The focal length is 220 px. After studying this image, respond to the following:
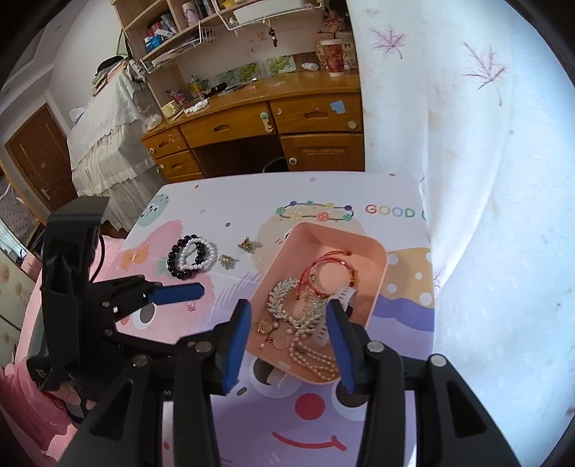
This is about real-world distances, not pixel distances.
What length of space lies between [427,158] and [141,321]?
518 millimetres

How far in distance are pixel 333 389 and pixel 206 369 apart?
19.3cm

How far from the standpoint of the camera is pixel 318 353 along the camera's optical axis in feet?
0.745

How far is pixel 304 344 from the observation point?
0.237 m

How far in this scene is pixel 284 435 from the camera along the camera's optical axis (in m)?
0.180

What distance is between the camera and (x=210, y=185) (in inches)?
19.34

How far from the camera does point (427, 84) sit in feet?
0.496

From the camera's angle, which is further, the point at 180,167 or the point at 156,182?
the point at 156,182

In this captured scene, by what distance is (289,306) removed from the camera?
0.264 metres

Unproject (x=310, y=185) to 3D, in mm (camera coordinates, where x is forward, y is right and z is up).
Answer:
(401, 41, 117)

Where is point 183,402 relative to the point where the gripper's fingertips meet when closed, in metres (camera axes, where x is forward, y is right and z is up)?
(-0.081, -0.032, -0.010)

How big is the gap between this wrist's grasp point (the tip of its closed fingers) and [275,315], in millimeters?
137

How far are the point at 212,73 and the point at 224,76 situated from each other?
9.5 cm

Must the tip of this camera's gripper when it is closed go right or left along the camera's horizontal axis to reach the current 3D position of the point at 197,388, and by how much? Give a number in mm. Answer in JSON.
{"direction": "left", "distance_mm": 30}

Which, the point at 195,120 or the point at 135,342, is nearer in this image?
the point at 135,342

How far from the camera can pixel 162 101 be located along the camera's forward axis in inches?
39.23

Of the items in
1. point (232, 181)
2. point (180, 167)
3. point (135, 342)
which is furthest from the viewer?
point (180, 167)

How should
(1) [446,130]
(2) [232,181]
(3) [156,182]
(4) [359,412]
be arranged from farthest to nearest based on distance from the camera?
1. (3) [156,182]
2. (2) [232,181]
3. (4) [359,412]
4. (1) [446,130]

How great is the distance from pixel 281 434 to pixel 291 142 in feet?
2.951

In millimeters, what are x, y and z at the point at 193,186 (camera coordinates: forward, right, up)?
(514, -244, 159)

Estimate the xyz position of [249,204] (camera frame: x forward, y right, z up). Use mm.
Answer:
(411, -74, 83)

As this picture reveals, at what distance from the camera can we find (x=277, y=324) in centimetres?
25.8

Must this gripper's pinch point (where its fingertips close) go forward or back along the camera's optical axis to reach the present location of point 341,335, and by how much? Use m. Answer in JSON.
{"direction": "back", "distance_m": 0.042}

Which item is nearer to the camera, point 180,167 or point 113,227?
point 180,167

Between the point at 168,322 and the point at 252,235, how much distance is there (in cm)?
20.2

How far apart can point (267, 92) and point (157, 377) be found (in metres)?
0.900

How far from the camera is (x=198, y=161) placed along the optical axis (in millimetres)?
1042
